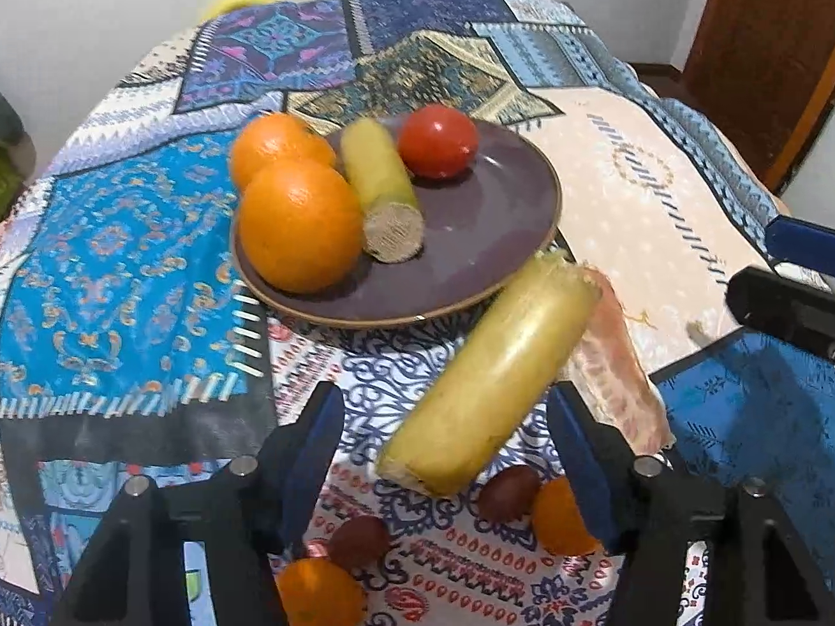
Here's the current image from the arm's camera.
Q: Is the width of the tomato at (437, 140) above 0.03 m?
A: yes
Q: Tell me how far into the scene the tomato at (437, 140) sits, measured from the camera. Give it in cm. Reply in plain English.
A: From where the picture was taken, the tomato at (437, 140) is about 22.0 cm away.
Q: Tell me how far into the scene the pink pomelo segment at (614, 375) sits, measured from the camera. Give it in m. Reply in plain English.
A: The estimated depth of the pink pomelo segment at (614, 375) from the camera is 0.155 m.
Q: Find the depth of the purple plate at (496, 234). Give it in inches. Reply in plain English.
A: The purple plate at (496, 234) has a depth from the camera of 8.3 in.
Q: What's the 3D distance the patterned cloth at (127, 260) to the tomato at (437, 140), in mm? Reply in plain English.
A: The patterned cloth at (127, 260) and the tomato at (437, 140) are 216 mm apart.
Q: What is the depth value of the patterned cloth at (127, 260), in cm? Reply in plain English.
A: The distance between the lens and the patterned cloth at (127, 260) is 19.2 cm.
